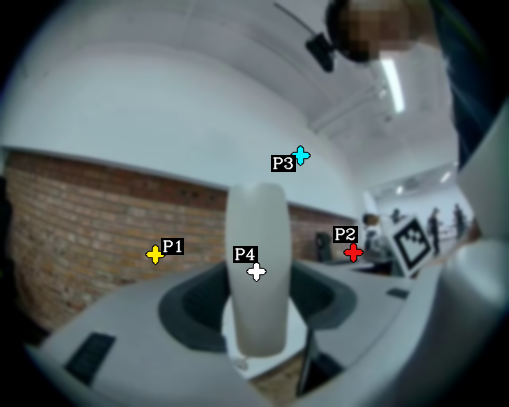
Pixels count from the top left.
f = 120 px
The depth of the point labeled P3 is 50.1 inches.
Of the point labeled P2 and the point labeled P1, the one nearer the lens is the point labeled P1.
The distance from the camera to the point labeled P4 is 3.0 inches.
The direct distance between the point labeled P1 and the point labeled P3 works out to 61.1 inches.
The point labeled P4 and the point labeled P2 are 88.4 inches apart.
